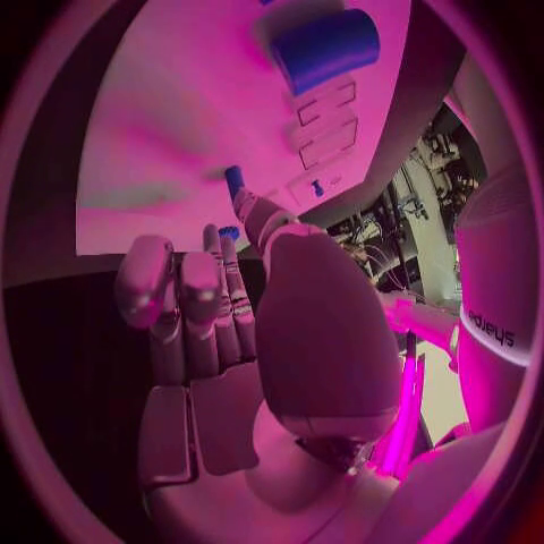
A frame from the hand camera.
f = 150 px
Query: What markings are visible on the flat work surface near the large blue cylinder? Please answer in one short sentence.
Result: Thin, dark rectangular outlines are marked on the surface.
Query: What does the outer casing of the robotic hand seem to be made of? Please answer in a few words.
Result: Hard plastic or metal
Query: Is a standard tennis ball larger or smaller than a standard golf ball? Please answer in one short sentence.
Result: A standard tennis ball is larger than a standard golf ball.
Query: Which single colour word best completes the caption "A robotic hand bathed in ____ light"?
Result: Pink
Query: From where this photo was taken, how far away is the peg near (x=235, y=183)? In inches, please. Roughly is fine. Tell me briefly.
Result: Somewhere near 5 inches.
